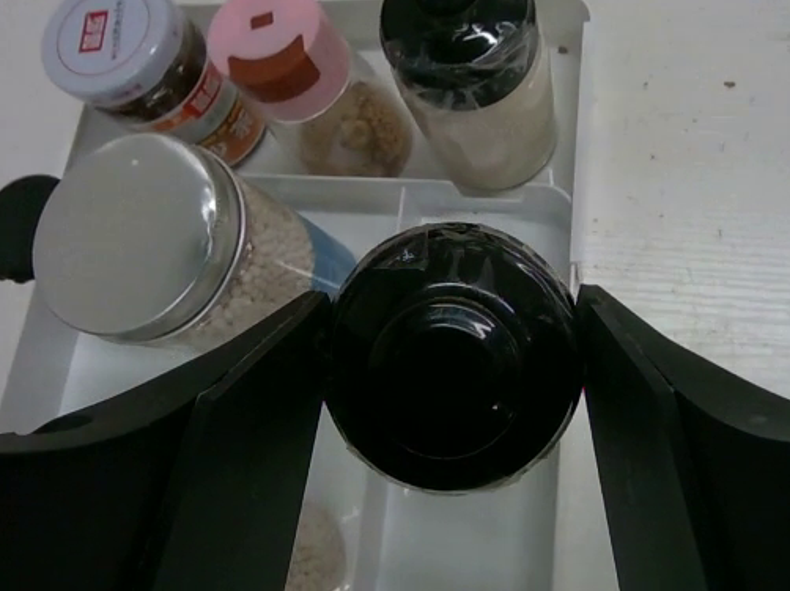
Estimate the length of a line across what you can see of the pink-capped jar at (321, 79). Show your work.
Physical span ~ 4.7 cm
Opposite edges: (269, 124), (354, 52)
Span in pixels = sqrt((354 - 269)**2 + (124 - 52)**2) = 111 px
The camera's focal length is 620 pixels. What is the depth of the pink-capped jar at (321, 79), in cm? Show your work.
Distance = focal length * physical span / span in pixels = 620 * 4.7 / 111 = 26.3 cm
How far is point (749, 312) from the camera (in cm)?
28.0
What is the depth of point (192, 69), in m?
0.280
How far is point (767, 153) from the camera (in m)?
0.301
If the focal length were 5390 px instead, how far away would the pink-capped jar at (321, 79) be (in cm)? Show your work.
Distance = focal length * physical span / span in pixels = 5390 * 4.7 / 111 = 228.2 cm
